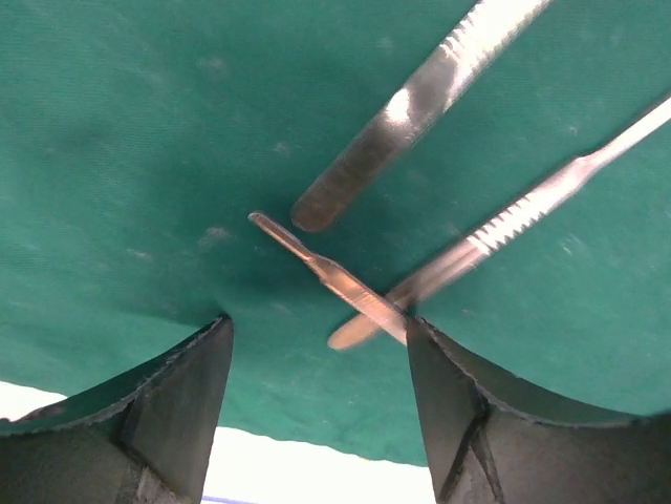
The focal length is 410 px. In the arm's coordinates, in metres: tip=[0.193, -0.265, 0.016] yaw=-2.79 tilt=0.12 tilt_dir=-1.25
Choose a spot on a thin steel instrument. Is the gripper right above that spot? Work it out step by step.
Thin steel instrument: pixel (495, 21)
Spot straight below the gripper: (319, 320)
Error right in the image ≈ 0.039 m
Error up in the image ≈ 0.098 m
Image right, in the arm's axes = (cos(yaw), sin(yaw)) = (cos(-2.79), sin(-2.79)) = (-0.939, -0.344)
Image up, in the arm's axes = (-sin(yaw), cos(yaw)) = (0.344, -0.939)
Move = error right · image right + error up · image up = 0.039 · (-0.939, -0.344) + 0.098 · (0.344, -0.939) = (-0.003, -0.105) m
Target = tip + move = (0.193, -0.265) + (-0.003, -0.105) = (0.190, -0.370) m
Distance to move = √((-0.003)² + (-0.105)²) = 0.105 m
Lined up (within 0.02 m)? 0.105 ≥ 0.02, so no
